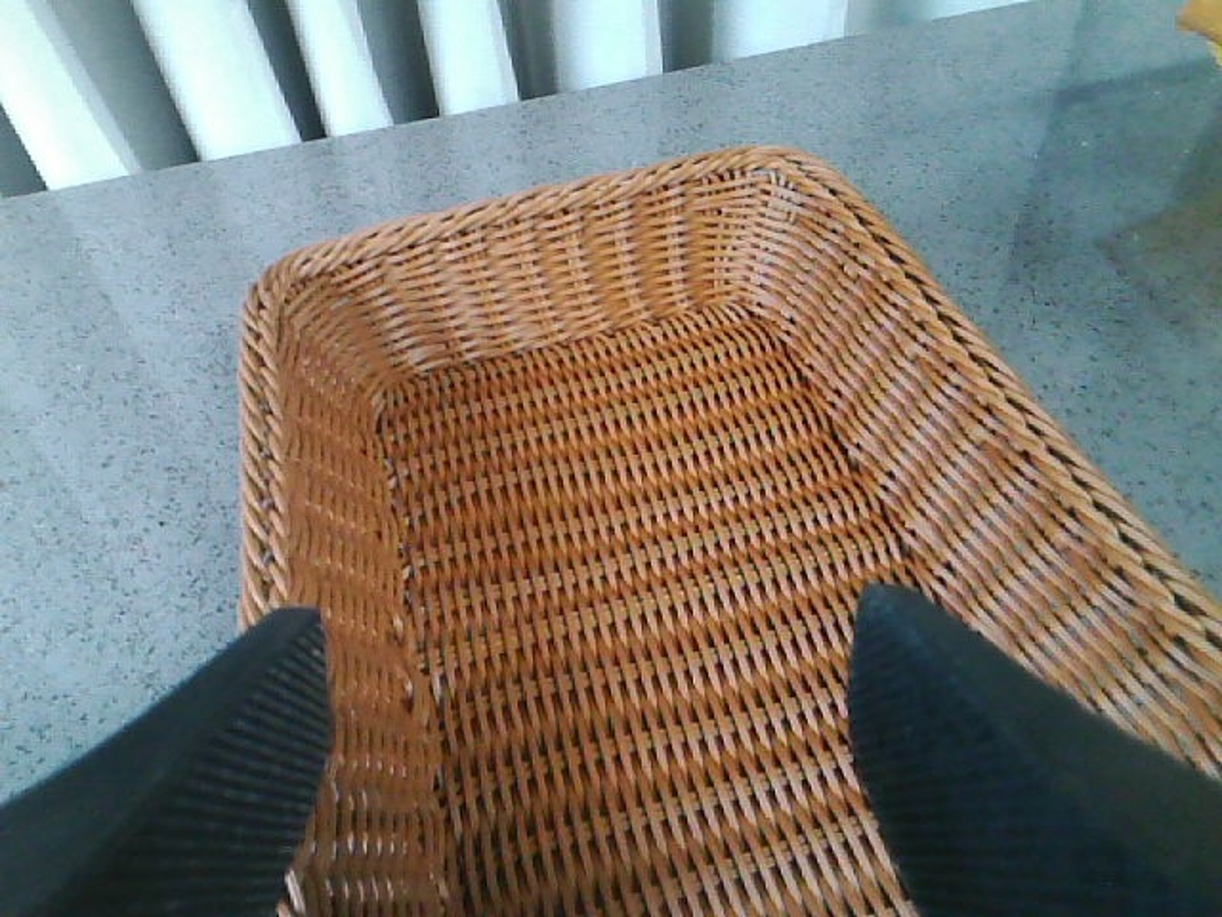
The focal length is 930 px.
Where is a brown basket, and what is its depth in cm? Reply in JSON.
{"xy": [592, 444], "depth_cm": 37.2}
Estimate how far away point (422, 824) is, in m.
0.270
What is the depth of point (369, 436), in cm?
37.1
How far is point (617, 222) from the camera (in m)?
0.401
